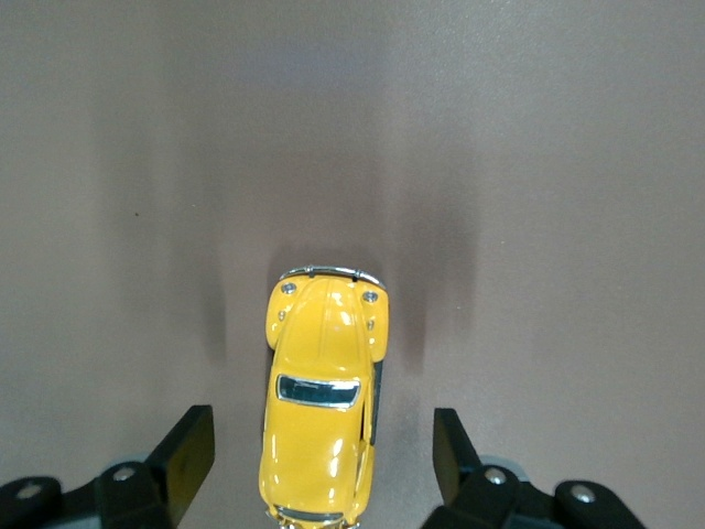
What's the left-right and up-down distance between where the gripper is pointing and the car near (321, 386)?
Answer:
Left by 0.001 m, up by 0.019 m.
